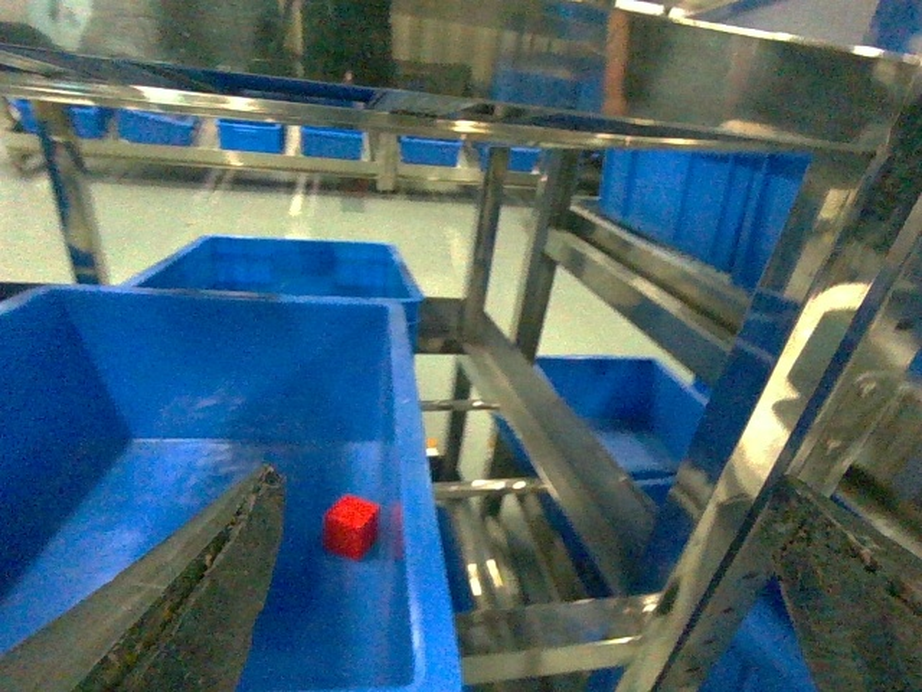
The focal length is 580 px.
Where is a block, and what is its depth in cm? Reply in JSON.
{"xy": [353, 526], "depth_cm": 47.4}
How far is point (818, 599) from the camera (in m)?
0.087
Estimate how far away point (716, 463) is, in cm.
41.2
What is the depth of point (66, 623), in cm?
6.5
